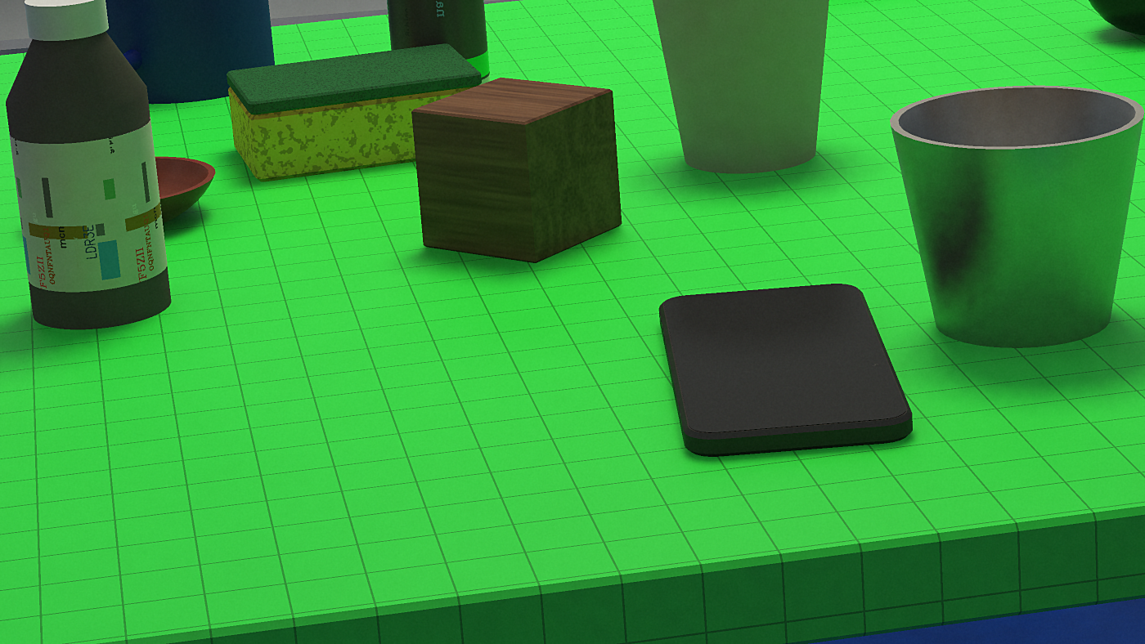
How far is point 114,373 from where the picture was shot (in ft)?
3.803

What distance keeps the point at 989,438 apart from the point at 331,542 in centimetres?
21.5

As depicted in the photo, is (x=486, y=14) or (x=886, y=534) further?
(x=486, y=14)

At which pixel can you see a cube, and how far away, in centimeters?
[517, 168], 124.4 centimeters

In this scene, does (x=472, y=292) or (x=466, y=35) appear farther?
(x=466, y=35)

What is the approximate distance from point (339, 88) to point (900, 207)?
265 millimetres

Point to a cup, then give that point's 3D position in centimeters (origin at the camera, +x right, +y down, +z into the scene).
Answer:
[1020,207], at (15.2, -3.9, 108.8)

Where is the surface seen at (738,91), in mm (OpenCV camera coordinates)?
(70, -97, 1342)

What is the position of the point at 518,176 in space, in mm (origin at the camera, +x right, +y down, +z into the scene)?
(-21, -56, 1245)

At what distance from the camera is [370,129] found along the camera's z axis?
4.612 feet

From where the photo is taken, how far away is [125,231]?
3.956ft

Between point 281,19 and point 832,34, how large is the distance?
130.9 centimetres

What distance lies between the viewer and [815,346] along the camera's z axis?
43.50 inches

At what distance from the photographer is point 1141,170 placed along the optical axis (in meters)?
1.319

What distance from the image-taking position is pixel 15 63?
5.477ft

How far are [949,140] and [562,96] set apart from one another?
184 millimetres

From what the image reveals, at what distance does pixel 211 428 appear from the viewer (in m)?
1.093

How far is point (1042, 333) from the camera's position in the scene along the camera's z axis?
1.110 metres

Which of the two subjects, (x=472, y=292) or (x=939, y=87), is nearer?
(x=472, y=292)
